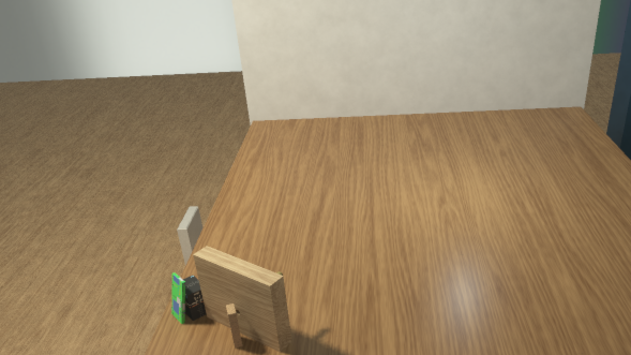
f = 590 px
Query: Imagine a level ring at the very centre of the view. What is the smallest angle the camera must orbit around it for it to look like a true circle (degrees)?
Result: around 64 deg
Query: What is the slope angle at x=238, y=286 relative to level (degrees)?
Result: around 90 deg
